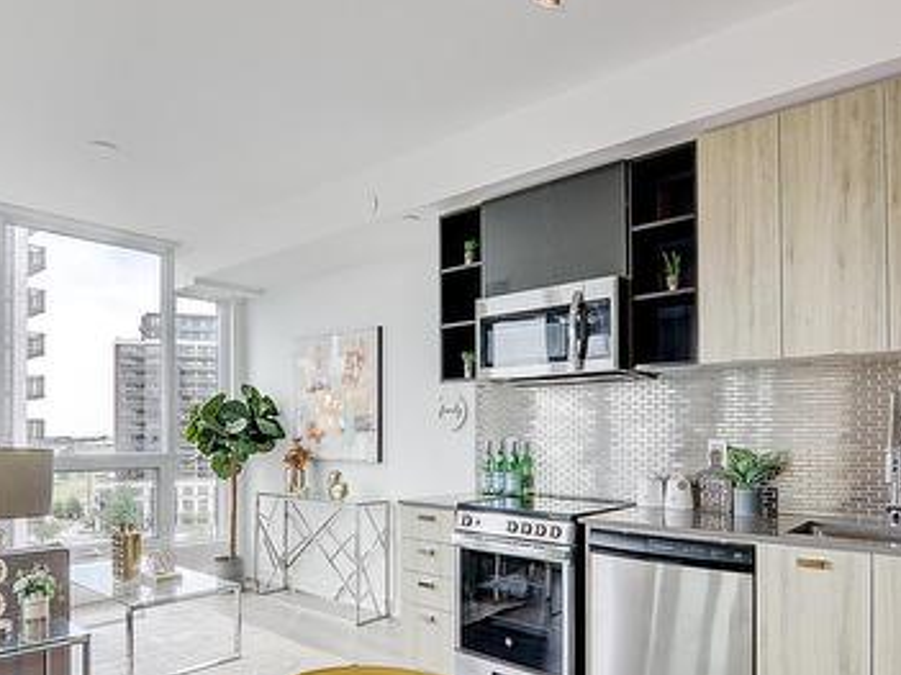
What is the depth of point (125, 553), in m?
3.863
